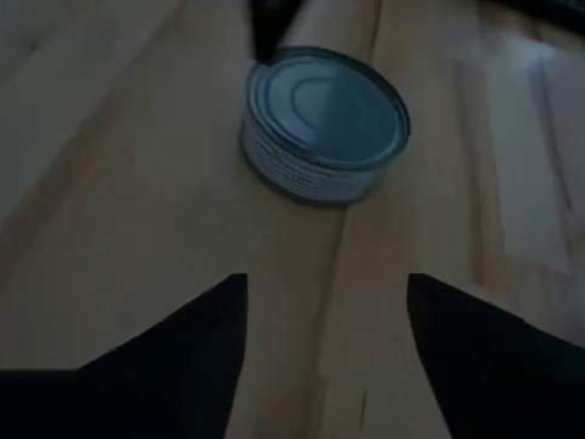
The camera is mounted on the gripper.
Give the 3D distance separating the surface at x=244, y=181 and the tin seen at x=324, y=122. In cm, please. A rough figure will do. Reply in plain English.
The surface at x=244, y=181 and the tin seen at x=324, y=122 sit about 5 centimeters from each other.
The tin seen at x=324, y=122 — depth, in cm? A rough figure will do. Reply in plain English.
The tin seen at x=324, y=122 is at a depth of 19 centimeters.
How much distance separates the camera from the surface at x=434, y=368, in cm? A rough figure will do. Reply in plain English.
Looking through the camera, the surface at x=434, y=368 is about 9 centimeters away.
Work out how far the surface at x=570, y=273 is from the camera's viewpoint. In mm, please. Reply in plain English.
The depth of the surface at x=570, y=273 is 220 millimeters.
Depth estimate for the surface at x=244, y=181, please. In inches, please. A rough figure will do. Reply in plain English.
The estimated depth of the surface at x=244, y=181 from the camera is 8 inches.
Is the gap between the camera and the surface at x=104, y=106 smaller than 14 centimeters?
No.
